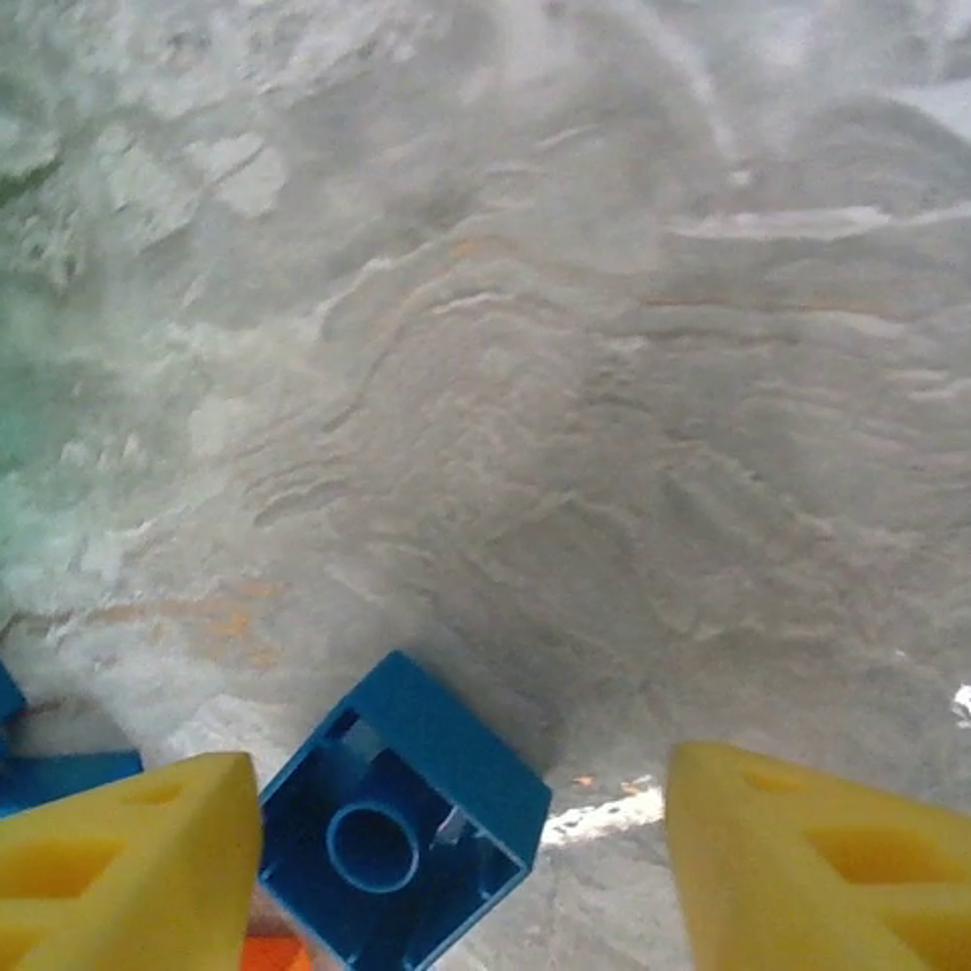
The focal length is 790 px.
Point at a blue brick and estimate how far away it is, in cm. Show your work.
Pixel: (403, 818)
Opposite edges: (303, 924), (488, 731)
Size in pixels = sqrt((488 - 303)**2 + (924 - 731)**2) = 267 px
Actual size ~ 3.8 cm
Depth = focal length * actual size / size in pixels = 790 * 3.8 / 267 = 11.2 cm
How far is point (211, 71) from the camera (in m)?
0.117
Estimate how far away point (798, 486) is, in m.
0.104
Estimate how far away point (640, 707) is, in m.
0.113
